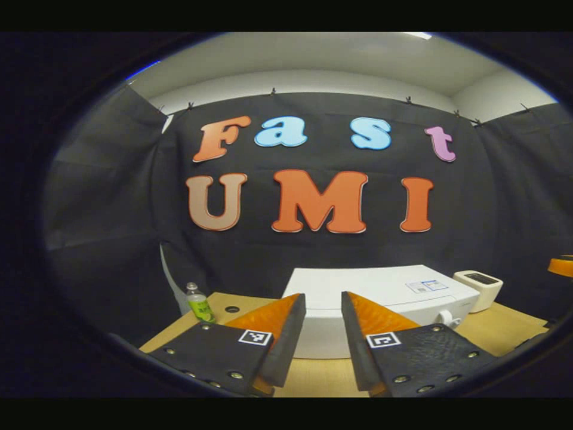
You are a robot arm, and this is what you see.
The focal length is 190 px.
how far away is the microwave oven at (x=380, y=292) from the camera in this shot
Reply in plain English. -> Roughly 343mm from the viewpoint.
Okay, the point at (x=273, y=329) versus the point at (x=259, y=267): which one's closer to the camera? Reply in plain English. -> The point at (x=273, y=329), by the look of it.
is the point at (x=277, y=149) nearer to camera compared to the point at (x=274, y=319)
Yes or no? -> no
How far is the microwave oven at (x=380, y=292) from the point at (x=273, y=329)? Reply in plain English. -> roughly 355mm
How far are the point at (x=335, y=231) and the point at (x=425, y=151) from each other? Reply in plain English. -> Straight line: 591mm.
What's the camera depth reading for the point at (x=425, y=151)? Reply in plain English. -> Maybe 646mm.
